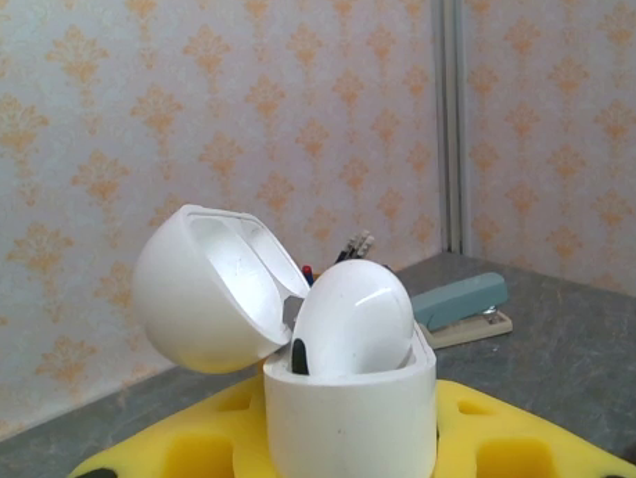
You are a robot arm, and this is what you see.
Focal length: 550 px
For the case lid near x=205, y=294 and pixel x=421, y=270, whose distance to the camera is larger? pixel x=421, y=270
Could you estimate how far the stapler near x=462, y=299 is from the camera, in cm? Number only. 60.4
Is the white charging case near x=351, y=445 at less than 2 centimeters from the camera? no
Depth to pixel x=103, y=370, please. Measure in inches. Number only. 24.6
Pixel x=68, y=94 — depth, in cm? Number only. 55.3
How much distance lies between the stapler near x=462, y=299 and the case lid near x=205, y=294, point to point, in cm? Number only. 56.7
